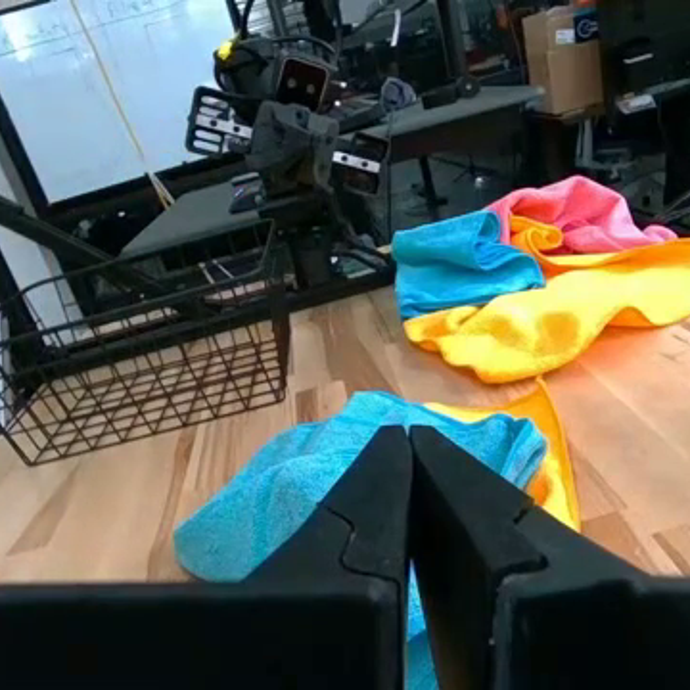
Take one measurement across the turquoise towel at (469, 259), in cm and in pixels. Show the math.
Physical size ≈ 12.7 cm
Edge pixels: (395, 280), (514, 248)
Apparent size = sqrt((514 - 395)^2 + (280 - 248)^2) = 123 px
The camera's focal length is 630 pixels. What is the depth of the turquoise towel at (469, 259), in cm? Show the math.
Depth = focal length * physical size / apparent size = 630 * 12.7 / 123 = 65.0 cm
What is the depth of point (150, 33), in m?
2.826
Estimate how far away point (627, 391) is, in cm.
42.1
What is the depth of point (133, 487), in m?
0.474
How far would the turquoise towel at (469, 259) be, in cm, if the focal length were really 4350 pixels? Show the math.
Depth = focal length * physical size / apparent size = 4350 * 12.7 / 123 = 449.1 cm
